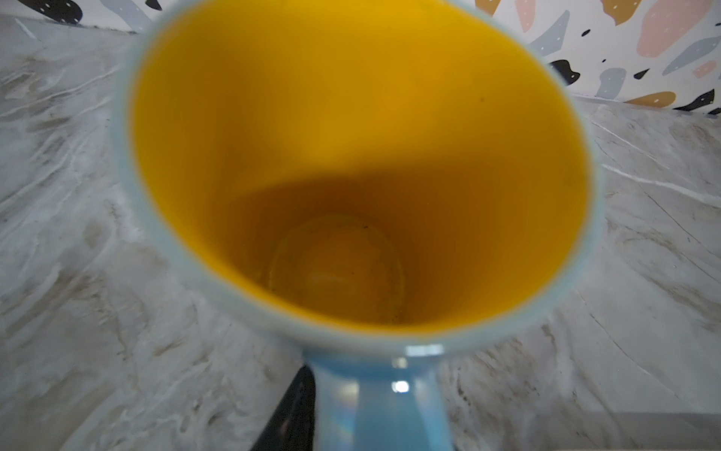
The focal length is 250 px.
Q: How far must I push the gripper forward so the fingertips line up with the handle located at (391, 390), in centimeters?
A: 0.7 centimeters.
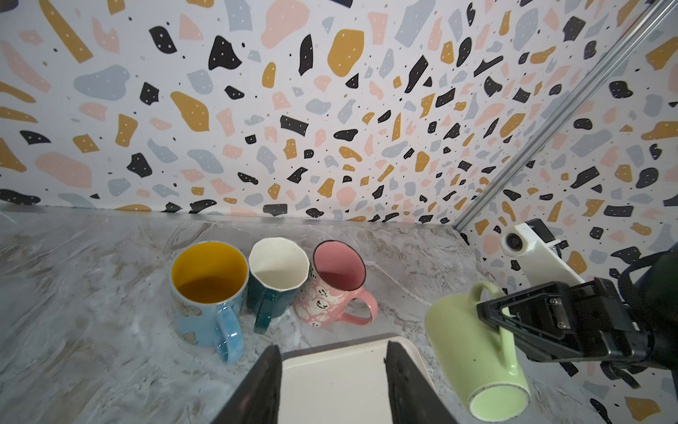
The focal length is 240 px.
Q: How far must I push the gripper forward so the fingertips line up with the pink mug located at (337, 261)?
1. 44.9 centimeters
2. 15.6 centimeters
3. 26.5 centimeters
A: 3.
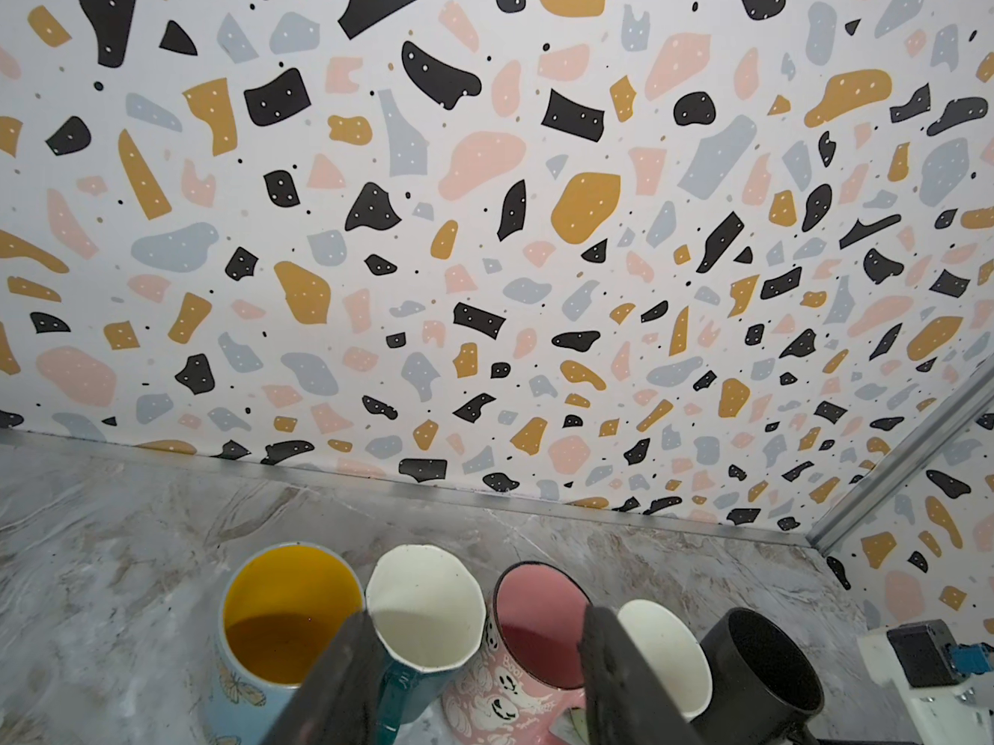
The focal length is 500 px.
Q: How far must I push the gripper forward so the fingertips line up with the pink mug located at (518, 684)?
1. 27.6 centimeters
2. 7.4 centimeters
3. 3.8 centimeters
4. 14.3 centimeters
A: 4.
